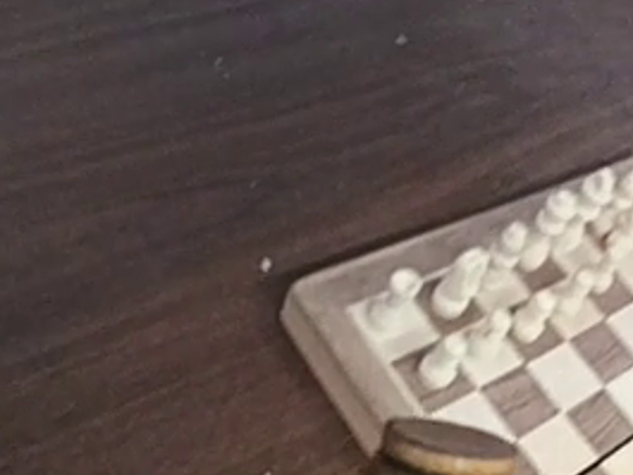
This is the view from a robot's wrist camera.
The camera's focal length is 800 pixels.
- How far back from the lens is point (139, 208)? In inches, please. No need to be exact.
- Close to 16 in.
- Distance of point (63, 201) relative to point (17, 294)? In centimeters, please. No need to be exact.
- Somewhere around 6 cm.
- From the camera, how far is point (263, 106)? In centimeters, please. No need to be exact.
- I'd estimate 48 cm.
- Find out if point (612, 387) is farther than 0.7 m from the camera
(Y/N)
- N.
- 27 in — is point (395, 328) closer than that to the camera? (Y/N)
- Y.
